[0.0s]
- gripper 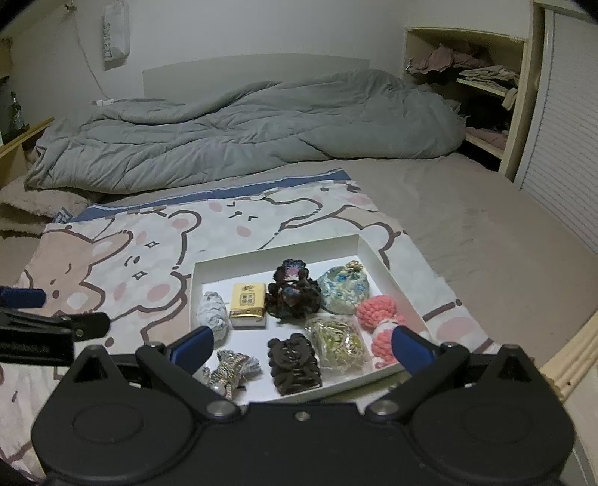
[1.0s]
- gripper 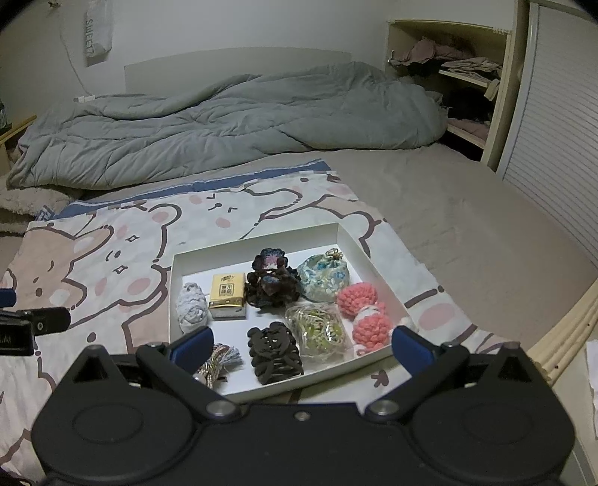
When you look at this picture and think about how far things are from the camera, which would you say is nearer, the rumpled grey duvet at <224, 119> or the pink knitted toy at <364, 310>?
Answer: The pink knitted toy
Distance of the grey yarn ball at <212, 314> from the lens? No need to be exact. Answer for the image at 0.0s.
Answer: Roughly 39 cm
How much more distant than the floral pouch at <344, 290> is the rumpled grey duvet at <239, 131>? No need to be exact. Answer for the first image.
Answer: Roughly 48 cm
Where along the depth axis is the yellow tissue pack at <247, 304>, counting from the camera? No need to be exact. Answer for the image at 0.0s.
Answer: Roughly 42 cm
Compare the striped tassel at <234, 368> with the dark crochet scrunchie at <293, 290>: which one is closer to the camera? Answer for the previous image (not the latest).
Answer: The striped tassel
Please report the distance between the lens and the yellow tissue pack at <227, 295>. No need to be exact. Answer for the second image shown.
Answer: Roughly 41 cm
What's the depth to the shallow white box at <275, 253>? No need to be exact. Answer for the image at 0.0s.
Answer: Roughly 50 cm
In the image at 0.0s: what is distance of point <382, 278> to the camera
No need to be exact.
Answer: Roughly 46 cm
